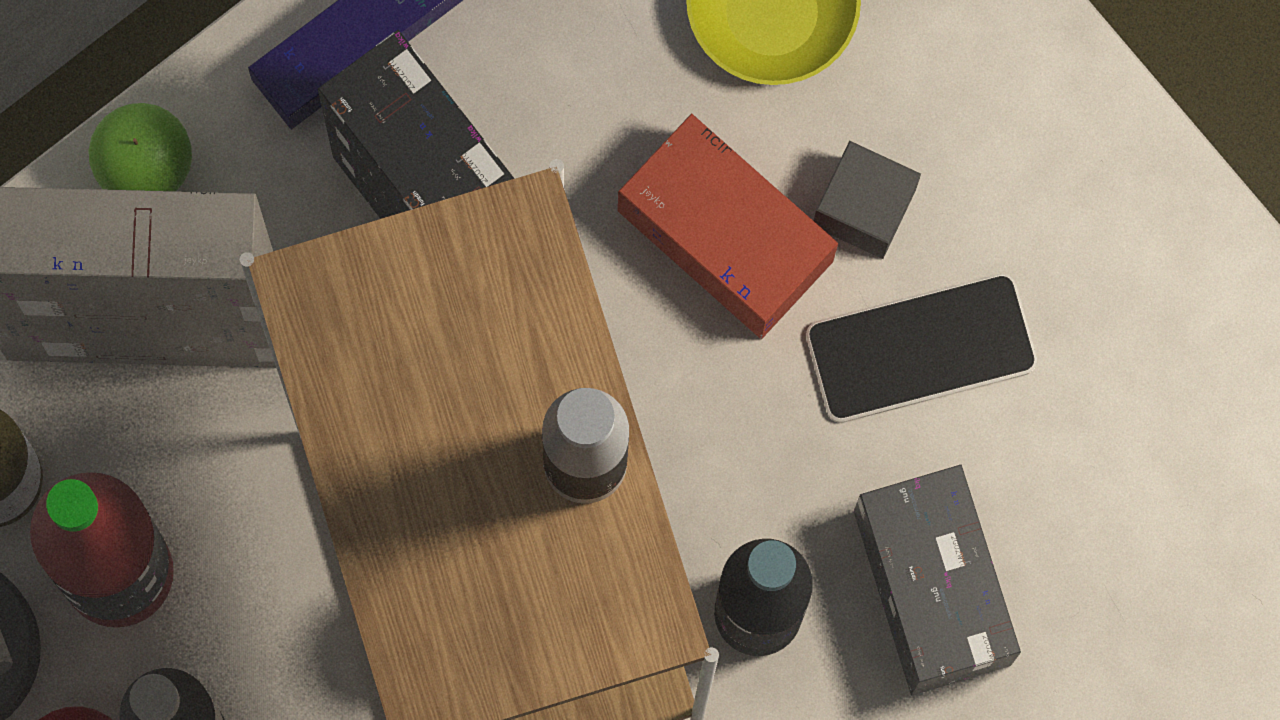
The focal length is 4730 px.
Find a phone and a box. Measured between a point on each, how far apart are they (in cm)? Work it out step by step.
Phone: at (921, 348), depth ≈ 323.2 cm
Box: at (726, 226), depth ≈ 318.9 cm
Offset in the image plane ≈ 15.7 cm
Depth offset = 323.2 - 318.9 = 4.3 cm
Straight-line distance = √(offset in the image plane² + depth offset²) = √(15.7² + 4.3²) = 16.3 cm
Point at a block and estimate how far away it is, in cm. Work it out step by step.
Position in the image: (866, 199)
Opposite edges: (846, 241), (886, 158)
Size in pixels = √((886 - 846)² + (241 - 158)²) = 92 px
Real size ≈ 6.4 cm
Depth = focal length × real size / size in pixels = 4730 × 6.4 / 92 = 329.0 cm
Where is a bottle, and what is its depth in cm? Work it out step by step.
Position in the image: (585, 445)
Opposite edges: (543, 446), (627, 446)
Size in pixels = 627 - 543 = 84 px
Real size ≈ 4.5 cm
Depth = focal length × real size / size in pixels = 4730 × 4.5 / 84 = 253.4 cm
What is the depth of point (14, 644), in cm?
316.0
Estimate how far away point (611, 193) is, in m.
3.258
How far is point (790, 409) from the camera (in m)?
3.232
